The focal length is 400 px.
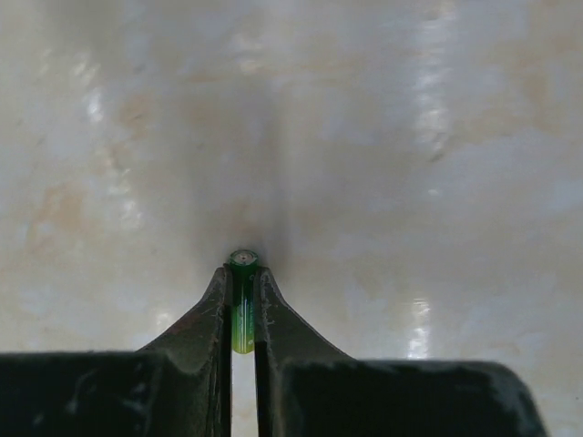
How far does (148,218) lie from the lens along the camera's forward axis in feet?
0.46

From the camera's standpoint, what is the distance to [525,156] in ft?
0.42

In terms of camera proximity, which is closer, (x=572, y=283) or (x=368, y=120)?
(x=368, y=120)

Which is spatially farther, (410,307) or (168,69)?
(410,307)

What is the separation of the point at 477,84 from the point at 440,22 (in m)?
0.02

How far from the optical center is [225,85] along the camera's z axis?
120mm

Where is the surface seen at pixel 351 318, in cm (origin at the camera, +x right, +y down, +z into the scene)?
(2.3, 4.0, 15.9)

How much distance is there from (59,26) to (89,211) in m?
0.06

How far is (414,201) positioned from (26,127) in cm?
13.4

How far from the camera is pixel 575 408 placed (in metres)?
0.18

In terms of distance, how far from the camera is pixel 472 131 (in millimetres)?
126

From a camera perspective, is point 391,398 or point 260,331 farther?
point 260,331

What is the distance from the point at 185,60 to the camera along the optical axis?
4.61 inches

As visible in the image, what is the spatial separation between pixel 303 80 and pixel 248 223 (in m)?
0.05

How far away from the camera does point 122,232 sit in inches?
5.66

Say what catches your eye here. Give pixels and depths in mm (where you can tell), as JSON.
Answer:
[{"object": "table", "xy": [53, 137], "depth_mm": 128}, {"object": "green battery", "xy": [242, 303]}]

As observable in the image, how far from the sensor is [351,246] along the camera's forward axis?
144 millimetres

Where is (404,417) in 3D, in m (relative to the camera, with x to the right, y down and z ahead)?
(0.009, 0.016, 0.032)
